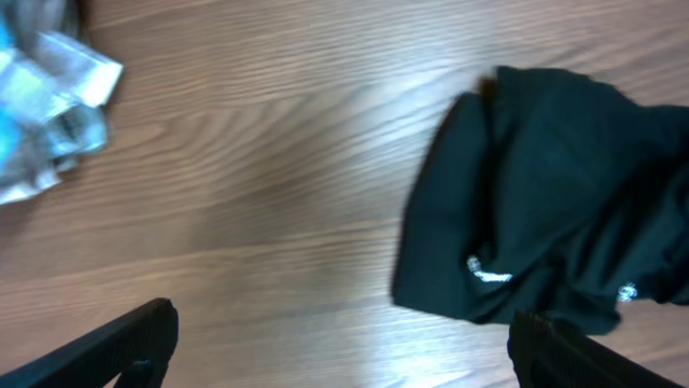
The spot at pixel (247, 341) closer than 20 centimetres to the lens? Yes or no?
no
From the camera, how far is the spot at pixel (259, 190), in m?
0.319 metres
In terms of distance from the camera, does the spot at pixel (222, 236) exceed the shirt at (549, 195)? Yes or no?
yes
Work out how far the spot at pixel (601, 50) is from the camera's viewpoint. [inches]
11.4 inches
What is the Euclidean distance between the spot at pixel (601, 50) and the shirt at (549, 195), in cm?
13.2 centimetres
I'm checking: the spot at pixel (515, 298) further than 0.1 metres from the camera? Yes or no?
yes
